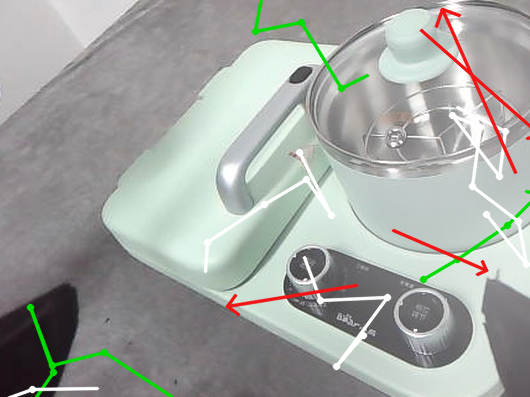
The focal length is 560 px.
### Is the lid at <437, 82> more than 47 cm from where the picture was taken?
No

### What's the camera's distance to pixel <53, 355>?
Roughly 11.4 cm

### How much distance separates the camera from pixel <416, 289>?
Roughly 34.4 cm

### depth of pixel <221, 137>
Roughly 49.5 cm

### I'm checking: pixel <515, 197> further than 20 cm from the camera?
Yes

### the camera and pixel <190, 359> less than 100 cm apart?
Yes

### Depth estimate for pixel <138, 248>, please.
Roughly 47.4 cm

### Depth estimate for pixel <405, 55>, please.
Roughly 33.0 cm

